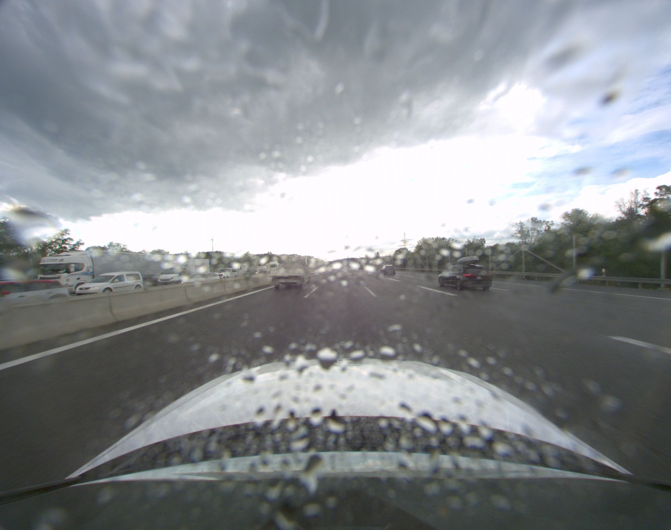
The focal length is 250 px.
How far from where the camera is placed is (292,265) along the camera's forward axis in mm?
16872

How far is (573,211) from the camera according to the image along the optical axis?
45.8m

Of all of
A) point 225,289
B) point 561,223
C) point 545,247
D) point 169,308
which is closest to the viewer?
point 169,308

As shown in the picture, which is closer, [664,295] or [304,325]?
[304,325]

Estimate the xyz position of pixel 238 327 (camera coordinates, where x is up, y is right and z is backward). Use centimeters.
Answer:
(-157, -255, -626)

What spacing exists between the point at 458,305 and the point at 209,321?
8.16 m

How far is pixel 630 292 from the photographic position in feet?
40.2

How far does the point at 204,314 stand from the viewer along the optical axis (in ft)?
26.8

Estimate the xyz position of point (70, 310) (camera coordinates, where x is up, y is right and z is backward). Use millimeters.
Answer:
(-1175, -6762, -6298)

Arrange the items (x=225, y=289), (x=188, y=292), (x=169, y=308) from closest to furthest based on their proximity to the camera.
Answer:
(x=169, y=308) → (x=188, y=292) → (x=225, y=289)

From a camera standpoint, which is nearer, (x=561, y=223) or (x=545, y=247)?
(x=561, y=223)

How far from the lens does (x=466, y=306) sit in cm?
870

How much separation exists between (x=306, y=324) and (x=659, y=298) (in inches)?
553

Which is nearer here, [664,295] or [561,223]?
[664,295]

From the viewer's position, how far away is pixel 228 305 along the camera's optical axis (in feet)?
33.2

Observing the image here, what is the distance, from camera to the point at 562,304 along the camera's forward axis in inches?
349

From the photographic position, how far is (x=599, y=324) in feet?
19.3

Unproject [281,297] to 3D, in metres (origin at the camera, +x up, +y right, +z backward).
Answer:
(-1.64, -2.89, -12.27)

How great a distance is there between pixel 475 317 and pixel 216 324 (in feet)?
23.1

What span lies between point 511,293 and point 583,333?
756 centimetres

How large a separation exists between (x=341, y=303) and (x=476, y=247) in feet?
267

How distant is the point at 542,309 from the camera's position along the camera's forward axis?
26.0 ft

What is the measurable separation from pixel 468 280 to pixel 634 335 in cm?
900
